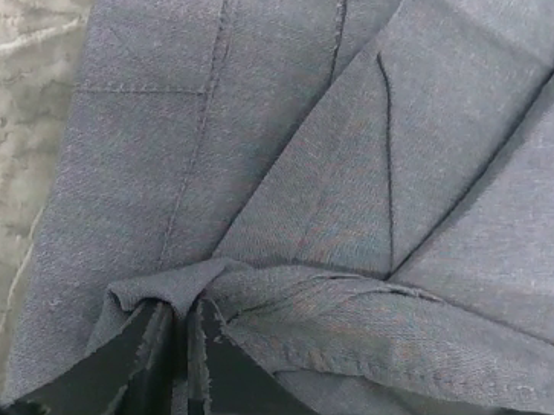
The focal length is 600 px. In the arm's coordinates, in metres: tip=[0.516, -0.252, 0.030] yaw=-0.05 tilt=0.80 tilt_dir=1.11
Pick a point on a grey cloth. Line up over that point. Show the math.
Grey cloth: pixel (382, 109)
Spot straight below the gripper: (173, 296)
Gap right in the picture ~ 0.057 m
Gap up in the picture ~ 0.049 m
Picture right, in the arm's axes = (cos(yaw), sin(yaw)) = (cos(-0.05), sin(-0.05)) = (0.999, -0.050)
Picture up, in the arm's axes = (-sin(yaw), cos(yaw)) = (0.050, 0.999)
Move = gap right * picture right + gap up * picture up = 0.057 * (0.999, -0.050) + 0.049 * (0.050, 0.999) = (0.059, 0.046) m
Target = tip + move = (0.516, -0.252) + (0.059, 0.046) = (0.575, -0.206) m
Length of the move = sqrt(0.059**2 + 0.046**2) = 0.075 m
Lined up to begin with (within 0.02 m)? 0.075 >= 0.02, so no
